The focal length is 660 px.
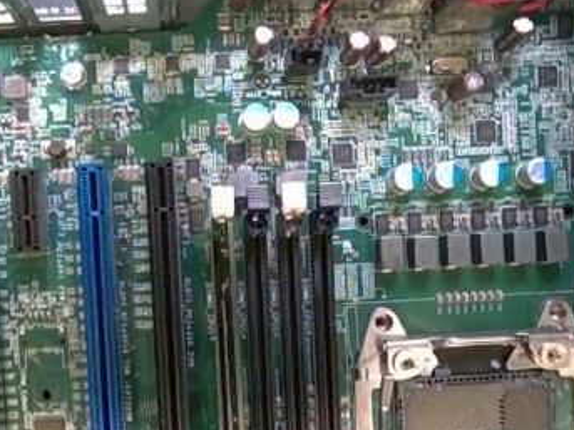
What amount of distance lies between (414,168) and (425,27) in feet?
0.153

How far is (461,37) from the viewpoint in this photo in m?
0.227

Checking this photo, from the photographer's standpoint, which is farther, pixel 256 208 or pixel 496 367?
pixel 496 367

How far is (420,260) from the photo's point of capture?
213 mm

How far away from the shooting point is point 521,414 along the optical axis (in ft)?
0.710

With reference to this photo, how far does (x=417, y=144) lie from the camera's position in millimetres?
221

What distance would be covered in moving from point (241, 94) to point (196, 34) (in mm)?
24

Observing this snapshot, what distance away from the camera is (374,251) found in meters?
0.216

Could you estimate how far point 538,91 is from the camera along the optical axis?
0.752 feet

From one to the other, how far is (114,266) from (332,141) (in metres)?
0.079

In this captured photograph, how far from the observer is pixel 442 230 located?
0.219m

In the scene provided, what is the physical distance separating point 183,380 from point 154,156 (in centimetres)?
7.1

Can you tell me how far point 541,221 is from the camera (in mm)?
225

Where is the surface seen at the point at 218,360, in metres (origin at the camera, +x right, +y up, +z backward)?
(-0.021, -0.046, -0.203)

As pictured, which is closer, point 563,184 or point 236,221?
point 236,221

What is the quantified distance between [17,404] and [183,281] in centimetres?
6.6

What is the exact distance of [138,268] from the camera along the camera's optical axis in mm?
204

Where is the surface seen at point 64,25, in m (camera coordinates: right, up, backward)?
(-0.069, 0.058, -0.203)

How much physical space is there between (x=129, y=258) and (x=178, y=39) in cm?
7.1

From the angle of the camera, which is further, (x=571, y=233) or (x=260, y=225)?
(x=571, y=233)

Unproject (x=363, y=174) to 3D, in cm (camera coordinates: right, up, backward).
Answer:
(2.4, 1.2, -21.8)
